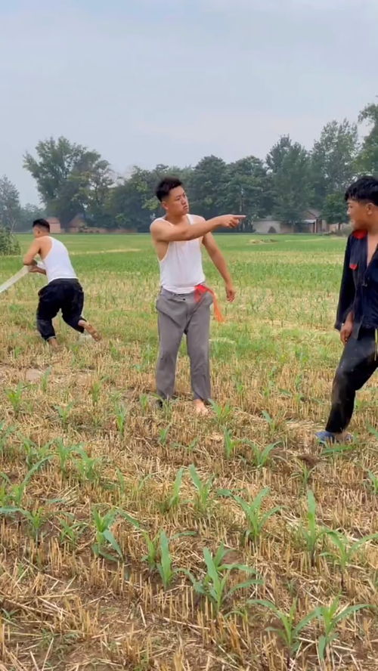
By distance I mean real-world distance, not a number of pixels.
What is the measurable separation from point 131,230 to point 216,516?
7640 centimetres

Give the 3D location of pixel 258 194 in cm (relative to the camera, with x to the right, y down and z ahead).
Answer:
(884, -1803, 7275)

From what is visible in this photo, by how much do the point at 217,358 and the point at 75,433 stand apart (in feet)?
7.32

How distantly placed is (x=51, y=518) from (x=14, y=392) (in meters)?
1.82

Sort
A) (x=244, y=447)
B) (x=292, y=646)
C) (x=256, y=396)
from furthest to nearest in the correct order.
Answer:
(x=256, y=396) > (x=244, y=447) > (x=292, y=646)

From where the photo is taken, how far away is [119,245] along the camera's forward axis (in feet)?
124

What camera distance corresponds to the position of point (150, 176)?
77.8 metres

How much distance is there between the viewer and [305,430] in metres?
3.85

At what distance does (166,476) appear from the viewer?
10.2 feet

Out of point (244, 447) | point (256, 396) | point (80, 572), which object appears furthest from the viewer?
point (256, 396)

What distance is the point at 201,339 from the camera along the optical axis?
4.23 metres

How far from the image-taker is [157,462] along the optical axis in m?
3.30

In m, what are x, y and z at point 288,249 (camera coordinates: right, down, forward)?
(5.51, -4.76, 31.55)

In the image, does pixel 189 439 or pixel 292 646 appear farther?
pixel 189 439

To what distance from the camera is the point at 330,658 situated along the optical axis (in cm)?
181

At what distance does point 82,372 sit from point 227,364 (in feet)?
4.57

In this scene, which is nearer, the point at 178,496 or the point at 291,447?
the point at 178,496

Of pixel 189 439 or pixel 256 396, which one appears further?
pixel 256 396

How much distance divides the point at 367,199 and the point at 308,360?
8.73ft

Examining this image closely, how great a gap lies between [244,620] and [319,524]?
78 centimetres

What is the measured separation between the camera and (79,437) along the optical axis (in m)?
3.71

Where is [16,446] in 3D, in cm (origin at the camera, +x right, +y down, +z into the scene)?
(-106, 68, 349)

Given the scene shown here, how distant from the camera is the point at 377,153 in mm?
63750
